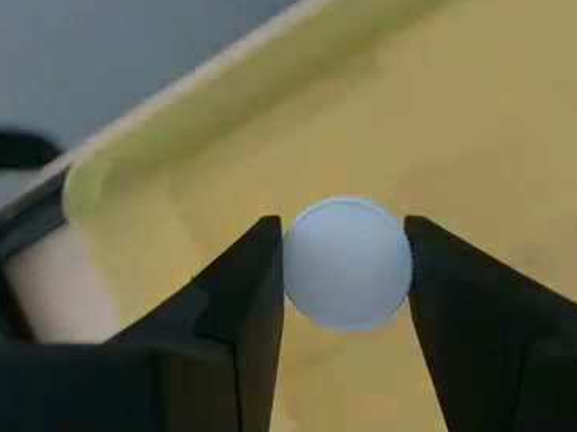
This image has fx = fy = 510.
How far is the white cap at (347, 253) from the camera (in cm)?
9.6
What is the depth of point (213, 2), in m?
1.111
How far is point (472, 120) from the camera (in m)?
0.222
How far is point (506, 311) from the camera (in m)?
0.065
